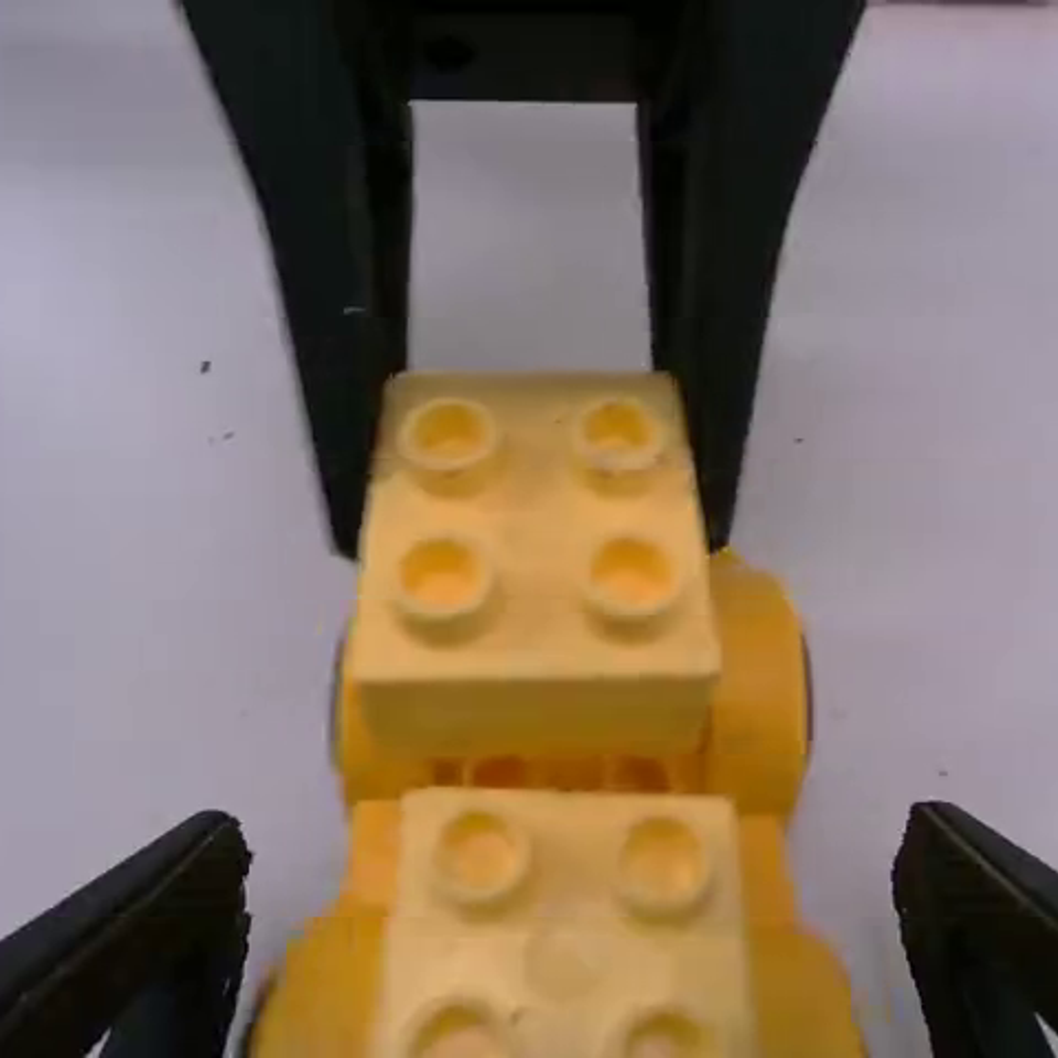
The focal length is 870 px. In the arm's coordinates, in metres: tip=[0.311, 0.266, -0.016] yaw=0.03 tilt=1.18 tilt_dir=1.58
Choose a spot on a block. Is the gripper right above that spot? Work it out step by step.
Block: at (536, 618)
Going straight down, the gripper lands at: (577, 856)
Error right in the image ≈ -0.004 m
Error up in the image ≈ 0.009 m
Image right, in the arm's axes = (cos(yaw), sin(yaw)) = (cos(0.03), sin(0.03)) = (1.000, 0.030)
Image up, in the arm's axes = (-sin(yaw), cos(yaw)) = (-0.030, 1.000)
Move = error right × image right + error up × image up = -0.004 × (1.000, 0.030) + 0.009 × (-0.030, 1.000) = (-0.004, 0.009) m
New position = tip + move = (0.311, 0.266) + (-0.004, 0.009) = (0.307, 0.275) m
Distance to move = √((-0.004)² + 0.009²) = 0.010 m
Lined up (within 0.02 m)? 0.010 < 0.02, so yes
